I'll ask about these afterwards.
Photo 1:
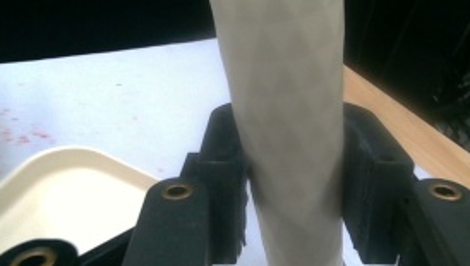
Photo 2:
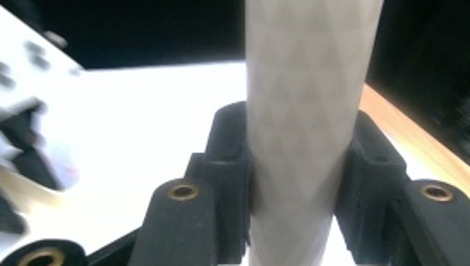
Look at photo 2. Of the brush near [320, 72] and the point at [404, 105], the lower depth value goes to the brush near [320, 72].
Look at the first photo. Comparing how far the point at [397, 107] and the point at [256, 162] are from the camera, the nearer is the point at [256, 162].
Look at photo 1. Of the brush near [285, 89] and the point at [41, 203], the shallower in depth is the brush near [285, 89].
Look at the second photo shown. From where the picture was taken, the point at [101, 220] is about 271 mm away.
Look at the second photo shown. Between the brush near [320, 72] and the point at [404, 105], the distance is 1475 mm.
